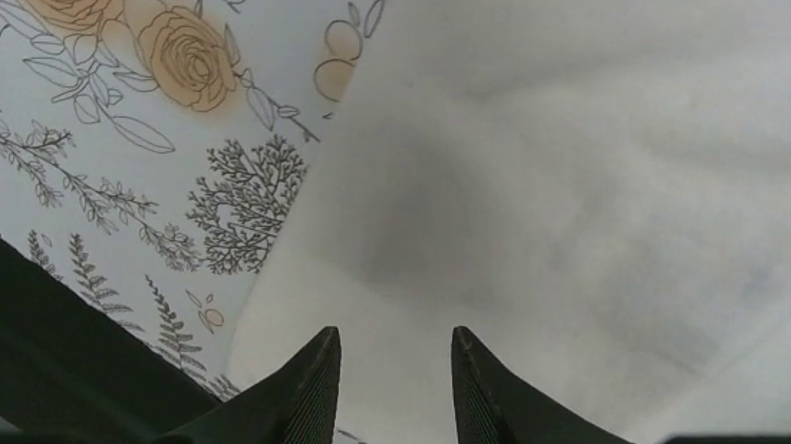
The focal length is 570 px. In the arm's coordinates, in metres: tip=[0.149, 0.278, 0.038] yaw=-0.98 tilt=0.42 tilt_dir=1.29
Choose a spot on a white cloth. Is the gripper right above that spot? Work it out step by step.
White cloth: pixel (589, 163)
Going straight down, the gripper lands at: (417, 290)
Gap right in the picture ≈ 0.042 m
Gap up in the picture ≈ 0.045 m
Picture right, in the arm's axes = (cos(yaw), sin(yaw)) = (cos(-0.98), sin(-0.98)) = (0.557, -0.830)
Picture up, in the arm's axes = (-sin(yaw), cos(yaw)) = (0.830, 0.557)
Move = gap right * picture right + gap up * picture up = 0.042 * (0.557, -0.830) + 0.045 * (0.830, 0.557) = (0.061, -0.010) m
Goal = tip + move = (0.149, 0.278) + (0.061, -0.010) = (0.210, 0.268) m
Distance to move = sqrt(0.061^2 + (-0.010)^2) = 0.062 m
Lined up (within 0.02 m)? 0.062 >= 0.02, so no
